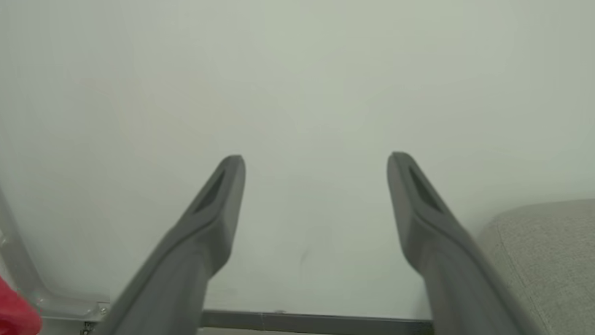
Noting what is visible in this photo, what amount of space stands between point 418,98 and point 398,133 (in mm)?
56

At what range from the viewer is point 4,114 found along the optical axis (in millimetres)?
623

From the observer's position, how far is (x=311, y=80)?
497 millimetres

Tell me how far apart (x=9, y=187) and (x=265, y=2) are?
62.7cm

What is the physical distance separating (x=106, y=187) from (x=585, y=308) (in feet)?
2.267

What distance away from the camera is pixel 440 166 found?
517mm

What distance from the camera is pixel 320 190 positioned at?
1.884 ft

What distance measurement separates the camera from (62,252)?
748 millimetres

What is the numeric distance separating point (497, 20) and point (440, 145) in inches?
6.75

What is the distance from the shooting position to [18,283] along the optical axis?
2.354 feet

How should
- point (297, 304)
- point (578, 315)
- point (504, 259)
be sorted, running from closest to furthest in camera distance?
point (578, 315) → point (504, 259) → point (297, 304)

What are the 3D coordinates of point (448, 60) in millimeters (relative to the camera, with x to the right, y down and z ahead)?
(191, -136, 451)

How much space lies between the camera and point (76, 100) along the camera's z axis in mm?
583

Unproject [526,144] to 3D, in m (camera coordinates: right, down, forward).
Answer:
(0.306, -0.031, 0.478)

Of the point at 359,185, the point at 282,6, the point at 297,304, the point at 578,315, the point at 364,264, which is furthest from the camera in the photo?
the point at 297,304

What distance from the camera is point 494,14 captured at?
41.7 cm

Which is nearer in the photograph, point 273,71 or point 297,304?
point 273,71

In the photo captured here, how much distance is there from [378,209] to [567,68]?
0.310 metres

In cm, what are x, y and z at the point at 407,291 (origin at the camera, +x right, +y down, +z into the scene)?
(19.1, 21.6, 63.9)

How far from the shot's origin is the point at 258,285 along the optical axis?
0.697 metres

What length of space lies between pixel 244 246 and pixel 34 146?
422mm

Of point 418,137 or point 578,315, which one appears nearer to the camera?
point 578,315

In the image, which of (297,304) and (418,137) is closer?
(418,137)
